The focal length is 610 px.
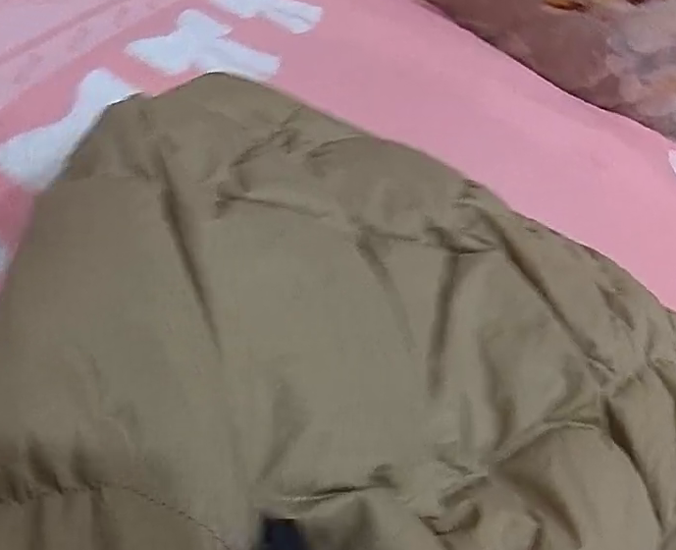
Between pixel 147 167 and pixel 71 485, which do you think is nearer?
pixel 71 485

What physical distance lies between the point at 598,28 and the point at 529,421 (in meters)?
0.643

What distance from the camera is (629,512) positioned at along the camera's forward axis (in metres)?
0.173

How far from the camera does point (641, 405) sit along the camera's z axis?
0.674 feet

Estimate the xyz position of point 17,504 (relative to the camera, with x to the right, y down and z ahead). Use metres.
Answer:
(-0.058, 0.042, 0.094)

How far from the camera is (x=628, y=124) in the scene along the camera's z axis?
74.7cm

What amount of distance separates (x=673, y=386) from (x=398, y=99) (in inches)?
12.69

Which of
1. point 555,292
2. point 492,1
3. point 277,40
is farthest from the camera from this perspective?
point 492,1

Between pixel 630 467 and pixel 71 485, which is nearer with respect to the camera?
pixel 71 485

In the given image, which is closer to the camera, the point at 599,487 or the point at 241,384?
the point at 241,384

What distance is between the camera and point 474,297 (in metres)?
0.205

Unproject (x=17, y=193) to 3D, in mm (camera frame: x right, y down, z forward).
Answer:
(-137, -40, 237)

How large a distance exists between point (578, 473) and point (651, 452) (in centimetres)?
4.3

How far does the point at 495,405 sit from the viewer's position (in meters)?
0.184

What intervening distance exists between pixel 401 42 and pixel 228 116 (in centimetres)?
39.6

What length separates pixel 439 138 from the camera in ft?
1.503

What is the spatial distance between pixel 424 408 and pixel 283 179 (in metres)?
0.086

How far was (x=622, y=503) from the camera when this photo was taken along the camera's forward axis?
0.174 m

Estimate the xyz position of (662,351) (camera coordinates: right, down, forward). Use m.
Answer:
(0.148, 0.026, 0.241)

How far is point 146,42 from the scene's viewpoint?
0.383 metres

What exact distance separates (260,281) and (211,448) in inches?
2.13

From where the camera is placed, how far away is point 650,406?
8.18 inches

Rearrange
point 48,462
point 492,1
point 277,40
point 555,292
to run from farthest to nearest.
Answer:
1. point 492,1
2. point 277,40
3. point 555,292
4. point 48,462
